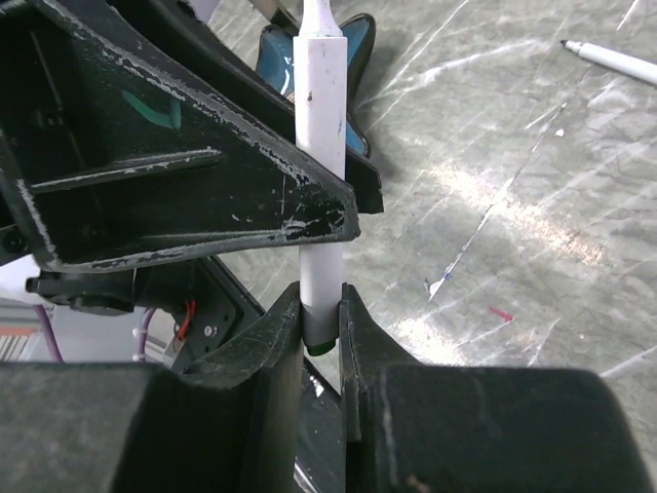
Does the white-barrelled pen at pixel column 320, row 43 fail to be nearer the lens than the white pen at pixel column 634, row 67? Answer: No
To push the white pen at pixel column 634, row 67 away from the white-barrelled pen at pixel column 320, row 43, which side of the white pen at pixel column 634, row 67 does my hand go on, right or left, from the camera's view? Answer: Left
Once the picture is given a quarter turn to the left, is the white-barrelled pen at pixel column 320, row 43 positioned lower or higher than the white pen at pixel column 634, row 67? Answer: Lower
Suppose a cable pulls the white pen at pixel column 634, row 67 and the white-barrelled pen at pixel column 320, row 43 toward the lens at the same speed. Does the white pen at pixel column 634, row 67 arrive first? Answer: No
